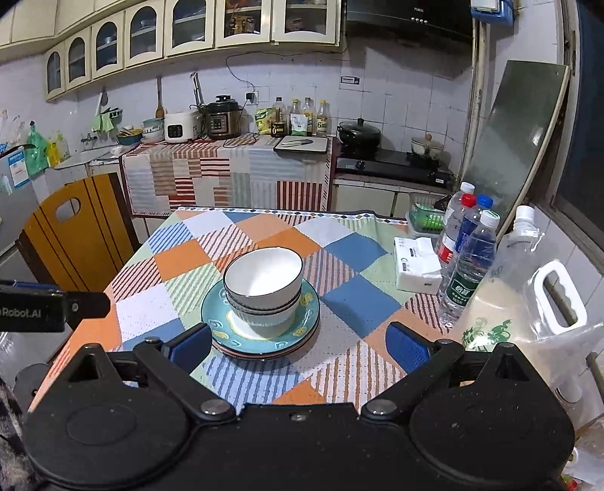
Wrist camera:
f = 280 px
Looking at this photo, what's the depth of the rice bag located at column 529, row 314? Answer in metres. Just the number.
0.251
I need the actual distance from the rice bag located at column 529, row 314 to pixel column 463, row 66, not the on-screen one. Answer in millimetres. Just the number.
1708
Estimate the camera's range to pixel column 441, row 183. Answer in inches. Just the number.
54.8
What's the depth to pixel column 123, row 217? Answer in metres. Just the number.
0.765
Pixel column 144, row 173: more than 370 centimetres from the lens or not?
No
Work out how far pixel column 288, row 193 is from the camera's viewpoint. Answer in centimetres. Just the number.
151.4
